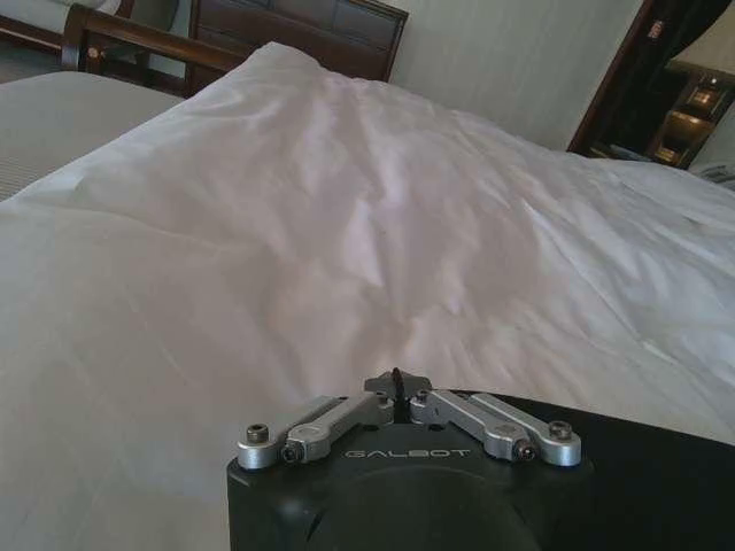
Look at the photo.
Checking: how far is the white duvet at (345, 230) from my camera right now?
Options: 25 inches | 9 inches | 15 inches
15 inches
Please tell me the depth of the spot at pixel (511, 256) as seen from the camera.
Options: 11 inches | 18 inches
18 inches
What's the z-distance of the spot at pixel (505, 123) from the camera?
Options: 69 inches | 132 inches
132 inches
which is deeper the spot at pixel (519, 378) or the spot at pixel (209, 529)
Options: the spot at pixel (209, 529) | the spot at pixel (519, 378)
the spot at pixel (519, 378)
